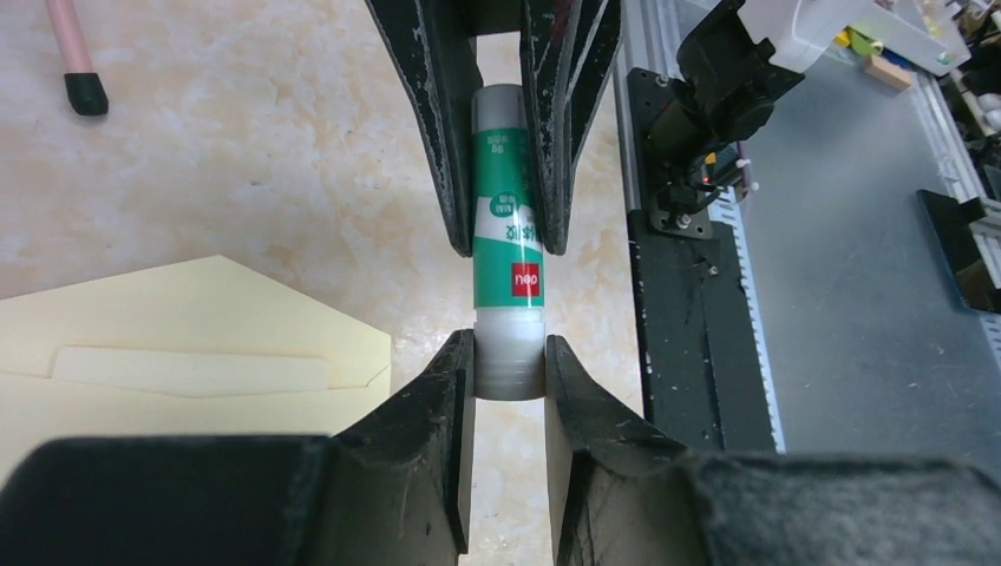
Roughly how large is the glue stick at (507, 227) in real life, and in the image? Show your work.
True size ≈ 8.3 cm
Endpoints: (507, 85), (509, 400)
Size in pixels = sqrt((509 - 507)^2 + (400 - 85)^2) = 315 px
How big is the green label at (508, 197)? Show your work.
True size ≈ 4.6 cm
Endpoints: (508, 129), (508, 305)
Size in pixels = 305 - 129 = 176 px
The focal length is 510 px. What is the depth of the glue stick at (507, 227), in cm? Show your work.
Distance from the camera = focal length * true size / size in pixels = 510 * 8.3 / 315 = 13.4 cm
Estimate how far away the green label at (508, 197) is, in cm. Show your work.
Distance from the camera = focal length * true size / size in pixels = 510 * 4.6 / 176 = 13.3 cm
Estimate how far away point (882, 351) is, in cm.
51.3
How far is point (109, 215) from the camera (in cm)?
31.3
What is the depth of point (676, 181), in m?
0.484
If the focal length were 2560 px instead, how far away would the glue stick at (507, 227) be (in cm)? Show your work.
Distance from the camera = focal length * true size / size in pixels = 2560 * 8.3 / 315 = 67.5 cm
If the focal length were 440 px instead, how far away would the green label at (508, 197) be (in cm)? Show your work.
Distance from the camera = focal length * true size / size in pixels = 440 * 4.6 / 176 = 11.5 cm
